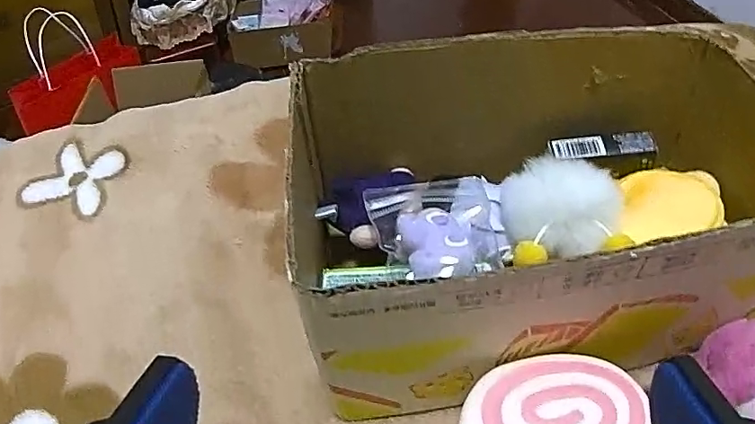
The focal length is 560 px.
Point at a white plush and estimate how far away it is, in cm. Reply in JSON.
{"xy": [564, 207], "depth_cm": 24.9}
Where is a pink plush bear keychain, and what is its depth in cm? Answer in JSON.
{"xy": [749, 357], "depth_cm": 19.6}
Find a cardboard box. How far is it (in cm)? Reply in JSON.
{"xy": [484, 101], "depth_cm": 29.8}
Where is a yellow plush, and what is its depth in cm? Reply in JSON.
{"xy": [664, 203], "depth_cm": 27.2}
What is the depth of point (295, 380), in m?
0.259
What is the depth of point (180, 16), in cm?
106.7
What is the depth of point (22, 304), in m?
0.279
